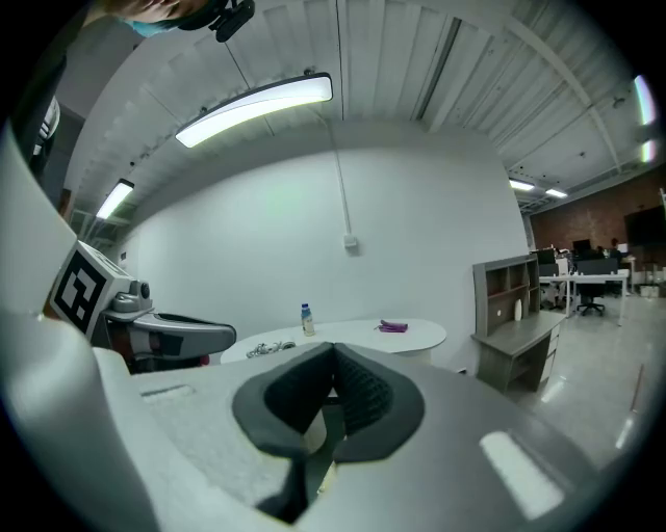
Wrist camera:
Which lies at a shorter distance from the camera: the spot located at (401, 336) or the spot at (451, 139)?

The closer one is the spot located at (401, 336).

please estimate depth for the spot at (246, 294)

Estimated at 118.4 centimetres.

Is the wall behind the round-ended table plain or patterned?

Plain

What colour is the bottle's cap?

Blue

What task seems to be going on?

The gripper is facing a table with a few items on it, but no clear task is visible yet.

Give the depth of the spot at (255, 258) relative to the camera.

119.7 centimetres, roughly.

